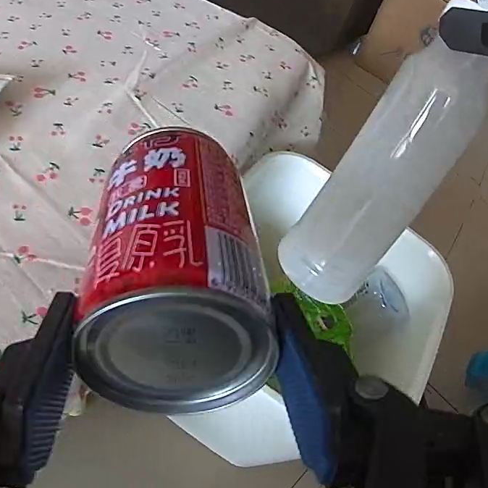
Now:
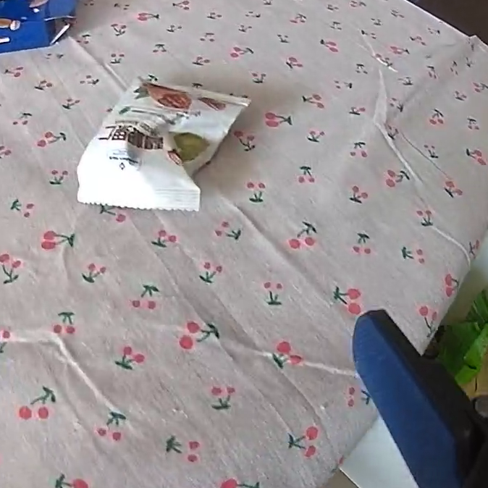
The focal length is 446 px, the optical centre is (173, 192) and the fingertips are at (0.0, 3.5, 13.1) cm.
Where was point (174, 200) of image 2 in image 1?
out of view
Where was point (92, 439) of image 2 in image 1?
out of view
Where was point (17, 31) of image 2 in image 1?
out of view
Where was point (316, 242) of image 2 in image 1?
[58, 176]
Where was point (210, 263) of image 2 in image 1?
out of view
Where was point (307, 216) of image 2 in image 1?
[54, 158]
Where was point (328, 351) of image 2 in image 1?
[59, 252]
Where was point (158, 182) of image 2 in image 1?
out of view
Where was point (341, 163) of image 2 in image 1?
[88, 119]
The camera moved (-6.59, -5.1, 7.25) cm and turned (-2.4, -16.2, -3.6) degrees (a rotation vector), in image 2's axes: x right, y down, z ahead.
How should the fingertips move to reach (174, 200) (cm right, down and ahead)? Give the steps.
Same point in image 1: out of view, so can't triangulate
Depth ~ 22.4 cm
Right of the camera = (x - centre x) * depth / focal length = (174 - 173) * 22.4 / 446 = 0.1 cm
Down from the camera = (y - centre y) * depth / focal length = (200 - 192) * 22.4 / 446 = 0.4 cm
Offset = (right, down, depth) - fingertips = (0.1, 0.4, 22.4) - (0.0, 3.5, 13.1) = (0.1, -3.1, 9.3) cm
Is that point where the fingertips would close? no
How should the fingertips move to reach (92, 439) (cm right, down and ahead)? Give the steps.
Same point in image 1: out of view, so can't triangulate
Depth ~ 16.1 cm
Right of the camera ~ -3.3 cm
Down from the camera ~ 10.1 cm
Offset = (right, down, depth) - fingertips = (-3.3, 10.1, 16.1) - (0.0, 3.5, 13.1) = (-3.3, 6.6, 3.0) cm
Is that point where the fingertips would close? no
